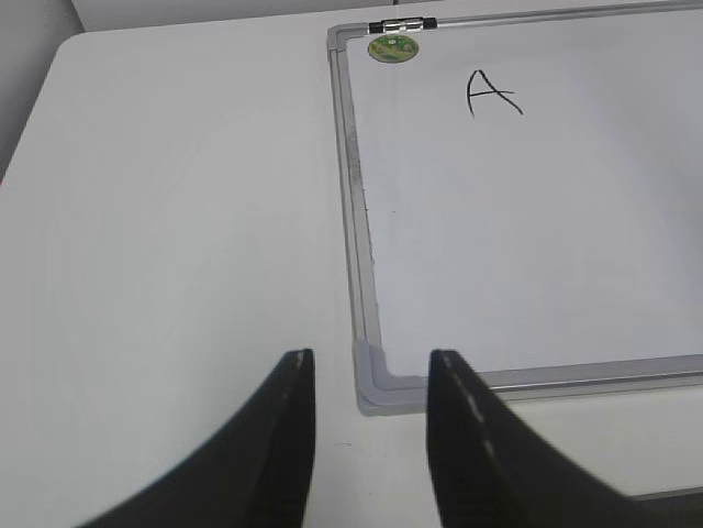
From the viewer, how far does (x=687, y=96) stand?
1.722ft

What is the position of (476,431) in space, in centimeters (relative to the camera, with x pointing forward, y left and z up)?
(8.4, -1.9, -2.9)

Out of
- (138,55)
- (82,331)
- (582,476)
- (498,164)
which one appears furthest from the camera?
(138,55)

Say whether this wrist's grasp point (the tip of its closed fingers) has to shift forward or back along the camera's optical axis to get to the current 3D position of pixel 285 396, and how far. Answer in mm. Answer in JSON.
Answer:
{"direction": "back", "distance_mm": 26}

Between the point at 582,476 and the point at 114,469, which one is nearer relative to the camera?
the point at 582,476

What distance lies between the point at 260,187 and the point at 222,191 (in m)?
0.033

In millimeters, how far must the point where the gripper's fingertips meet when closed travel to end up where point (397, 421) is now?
233

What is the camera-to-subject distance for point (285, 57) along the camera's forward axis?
1.954 feet

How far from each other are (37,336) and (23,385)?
38mm

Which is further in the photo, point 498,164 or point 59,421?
point 498,164

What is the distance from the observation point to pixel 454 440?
92 mm

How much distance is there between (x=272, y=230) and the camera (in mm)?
441

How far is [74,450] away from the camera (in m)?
0.334

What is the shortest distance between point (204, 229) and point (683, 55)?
0.516 metres

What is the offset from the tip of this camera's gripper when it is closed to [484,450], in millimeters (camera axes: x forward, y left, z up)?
(-42, -17, 2)

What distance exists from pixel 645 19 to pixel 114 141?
0.584 m

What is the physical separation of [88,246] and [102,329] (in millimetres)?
83

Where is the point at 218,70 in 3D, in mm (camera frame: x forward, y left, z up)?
(586, 144, 189)

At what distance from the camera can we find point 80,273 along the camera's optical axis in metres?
0.420

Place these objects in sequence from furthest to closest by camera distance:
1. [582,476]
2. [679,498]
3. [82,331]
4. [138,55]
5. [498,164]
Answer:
1. [138,55]
2. [498,164]
3. [82,331]
4. [679,498]
5. [582,476]

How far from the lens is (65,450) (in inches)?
13.16

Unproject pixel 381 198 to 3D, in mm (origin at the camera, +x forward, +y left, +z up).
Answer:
(456, -25, 40)

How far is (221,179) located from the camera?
18.92 inches

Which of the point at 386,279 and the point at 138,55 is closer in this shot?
the point at 386,279

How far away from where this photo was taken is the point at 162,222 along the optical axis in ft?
1.477

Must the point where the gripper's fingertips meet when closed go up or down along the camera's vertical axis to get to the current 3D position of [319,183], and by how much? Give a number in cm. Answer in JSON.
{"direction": "up", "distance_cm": 8.7}

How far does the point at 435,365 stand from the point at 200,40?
608 mm
